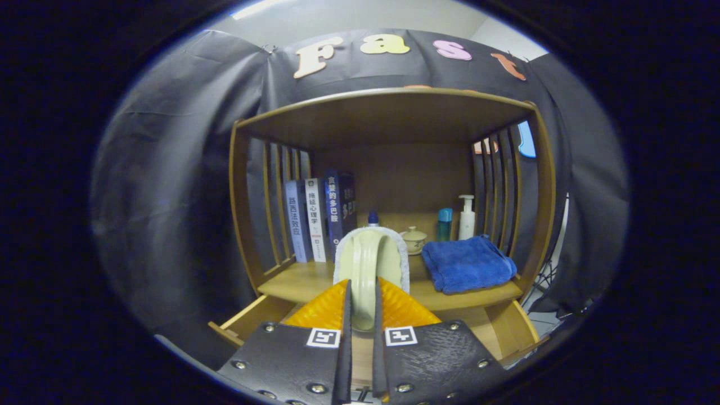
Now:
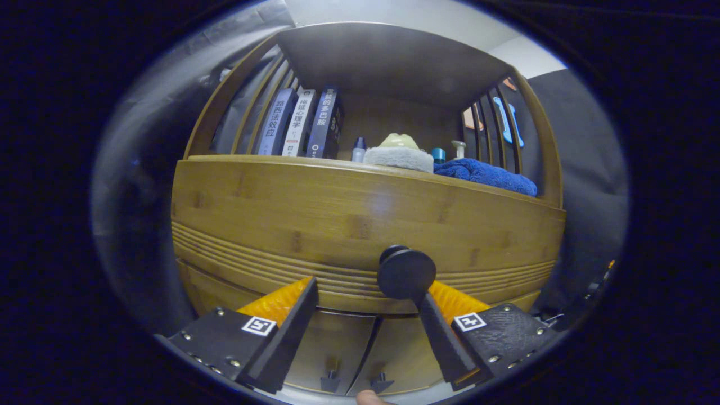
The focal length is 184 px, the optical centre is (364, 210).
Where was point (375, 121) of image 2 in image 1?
[386, 175]
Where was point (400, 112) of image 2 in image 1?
[408, 160]
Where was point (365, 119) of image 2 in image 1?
[375, 176]
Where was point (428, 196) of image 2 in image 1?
hidden
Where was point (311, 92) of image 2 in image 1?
[315, 182]
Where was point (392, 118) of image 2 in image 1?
[401, 170]
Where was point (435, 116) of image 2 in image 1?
[445, 156]
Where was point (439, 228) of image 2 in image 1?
hidden
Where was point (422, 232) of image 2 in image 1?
hidden
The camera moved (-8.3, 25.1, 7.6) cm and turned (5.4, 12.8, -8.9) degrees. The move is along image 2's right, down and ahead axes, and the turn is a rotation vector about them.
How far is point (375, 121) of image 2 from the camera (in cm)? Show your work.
Same point in image 1: (386, 175)
Lens distortion: too large to triangulate
Depth by eye ≈ 51.1 cm
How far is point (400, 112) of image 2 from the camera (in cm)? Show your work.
Same point in image 1: (408, 160)
Lens distortion: too large to triangulate
Depth by eye ≈ 51.2 cm
